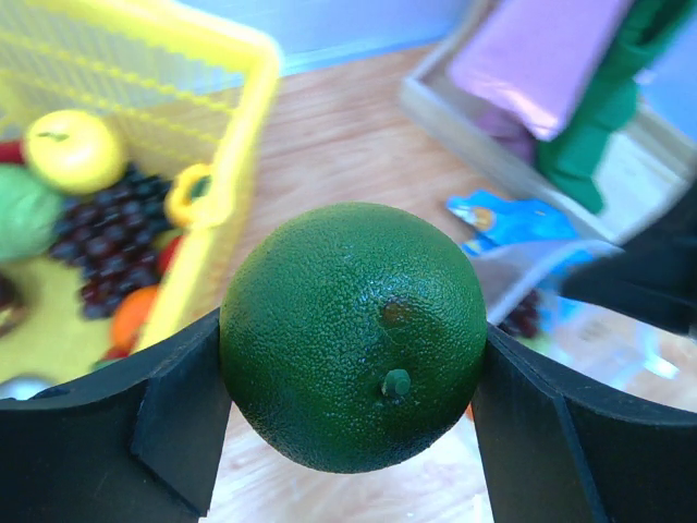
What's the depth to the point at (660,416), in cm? That's 6 centimetres.
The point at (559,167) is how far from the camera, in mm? Its depth is about 480 millimetres.
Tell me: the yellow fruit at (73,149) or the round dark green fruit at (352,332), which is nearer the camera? the round dark green fruit
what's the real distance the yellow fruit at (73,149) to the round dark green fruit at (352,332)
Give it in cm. It's about 42 centimetres.
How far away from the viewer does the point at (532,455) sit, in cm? The camera is 9 centimetres from the point at (532,455).
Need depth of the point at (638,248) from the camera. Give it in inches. 10 inches or so.
